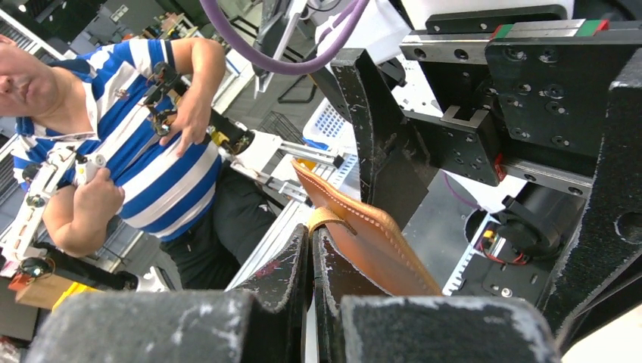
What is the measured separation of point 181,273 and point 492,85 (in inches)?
45.95

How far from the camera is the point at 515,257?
0.470 meters

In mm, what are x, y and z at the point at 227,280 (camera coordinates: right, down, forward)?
(-315, 326, 1097)

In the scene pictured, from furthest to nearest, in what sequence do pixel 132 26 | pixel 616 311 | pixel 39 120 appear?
pixel 132 26
pixel 39 120
pixel 616 311

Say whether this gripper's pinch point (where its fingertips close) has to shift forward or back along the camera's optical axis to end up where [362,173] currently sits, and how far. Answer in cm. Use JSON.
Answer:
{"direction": "forward", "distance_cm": 3.2}

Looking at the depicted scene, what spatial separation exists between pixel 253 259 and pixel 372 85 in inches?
29.33

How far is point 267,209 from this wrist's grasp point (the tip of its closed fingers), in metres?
0.827

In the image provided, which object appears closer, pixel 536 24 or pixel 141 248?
pixel 536 24

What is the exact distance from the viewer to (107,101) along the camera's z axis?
0.864 meters

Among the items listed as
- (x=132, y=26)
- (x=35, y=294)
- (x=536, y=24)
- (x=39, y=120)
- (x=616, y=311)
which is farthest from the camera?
(x=132, y=26)

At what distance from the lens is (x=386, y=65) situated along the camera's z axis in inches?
16.10

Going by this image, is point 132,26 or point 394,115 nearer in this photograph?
point 394,115

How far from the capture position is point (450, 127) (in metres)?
0.160

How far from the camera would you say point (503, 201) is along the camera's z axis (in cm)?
38.4

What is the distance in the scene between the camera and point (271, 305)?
0.207ft

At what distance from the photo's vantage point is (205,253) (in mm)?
1054

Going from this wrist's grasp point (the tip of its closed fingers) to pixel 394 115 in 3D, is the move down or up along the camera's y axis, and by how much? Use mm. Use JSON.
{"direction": "up", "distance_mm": 56}

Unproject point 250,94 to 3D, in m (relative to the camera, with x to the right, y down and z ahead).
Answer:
(-0.823, -1.042, 3.833)

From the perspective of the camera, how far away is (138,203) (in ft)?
3.001

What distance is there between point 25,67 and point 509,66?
3.424 ft

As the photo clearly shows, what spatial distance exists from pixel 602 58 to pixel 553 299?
0.078 meters

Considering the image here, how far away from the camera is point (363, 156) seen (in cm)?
17.7

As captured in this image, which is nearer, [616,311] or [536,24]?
[536,24]

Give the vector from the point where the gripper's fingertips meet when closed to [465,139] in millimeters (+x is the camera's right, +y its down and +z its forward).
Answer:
(74, -42, 10)

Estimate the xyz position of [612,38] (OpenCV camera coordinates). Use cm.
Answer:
(7.4, -3.7, 8.3)

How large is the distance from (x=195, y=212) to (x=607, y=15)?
40.07 inches

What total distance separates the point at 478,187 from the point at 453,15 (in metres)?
0.316
